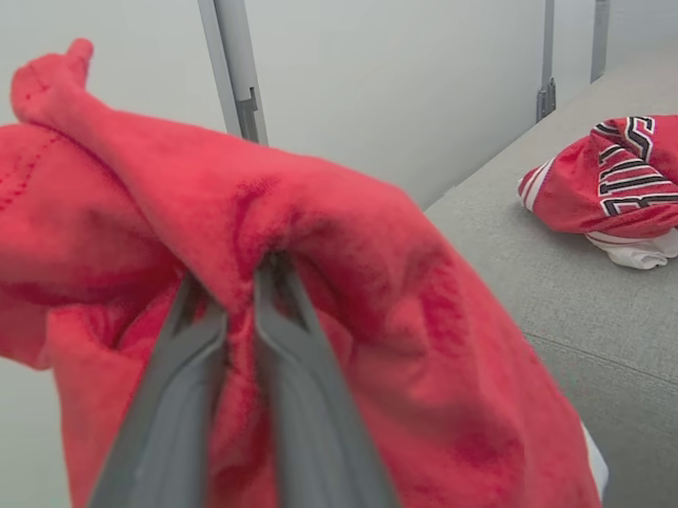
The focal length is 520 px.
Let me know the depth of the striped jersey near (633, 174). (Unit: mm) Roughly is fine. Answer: 466 millimetres.
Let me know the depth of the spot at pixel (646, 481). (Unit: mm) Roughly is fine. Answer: 422 millimetres.
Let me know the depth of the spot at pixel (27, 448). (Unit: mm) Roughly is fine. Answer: 568 millimetres.
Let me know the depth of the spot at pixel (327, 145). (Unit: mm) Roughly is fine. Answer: 874 millimetres.
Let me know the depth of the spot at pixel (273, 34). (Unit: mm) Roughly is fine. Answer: 718 millimetres.
